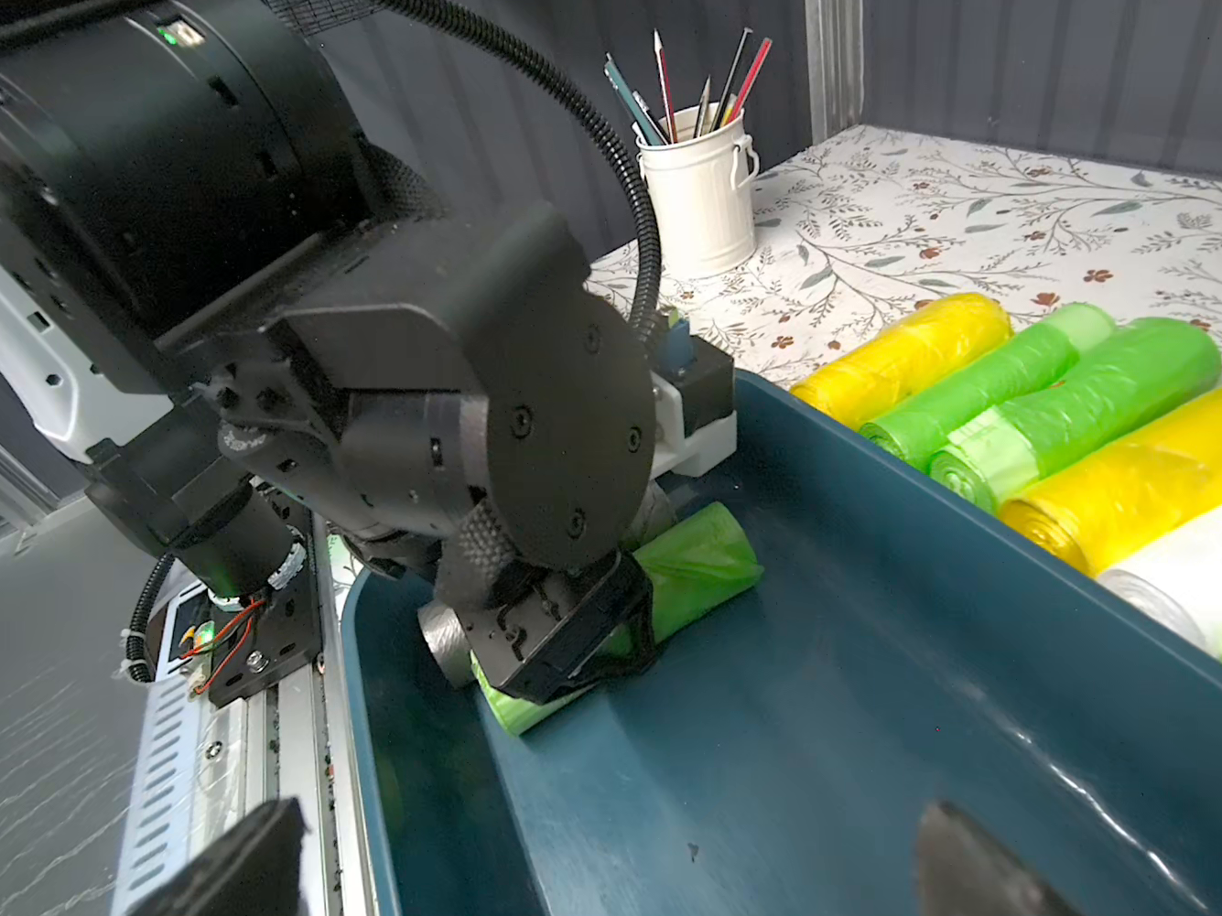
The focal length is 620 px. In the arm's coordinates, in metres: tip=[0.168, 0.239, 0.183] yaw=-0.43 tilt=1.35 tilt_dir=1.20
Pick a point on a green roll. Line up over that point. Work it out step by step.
Green roll: pixel (1150, 369)
Going straight down, the gripper lands: below the picture
Offset right in the picture ≈ 0.243 m
Offset up in the picture ≈ 0.229 m
Picture right, in the arm's axes = (cos(yaw), sin(yaw)) = (cos(-0.43), sin(-0.43)) = (0.909, -0.417)
Picture up, in the arm's axes = (-sin(yaw), cos(yaw)) = (0.417, 0.909)
Move = offset right * picture right + offset up * picture up = 0.243 * (0.909, -0.417) + 0.229 * (0.417, 0.909) = (0.316, 0.107) m
New position = tip + move = (0.168, 0.239) + (0.316, 0.107) = (0.484, 0.346) m
Length of the move = sqrt(0.316^2 + 0.107^2) = 0.334 m
Lined up already (within 0.02 m)? 0.334 >= 0.02, so no
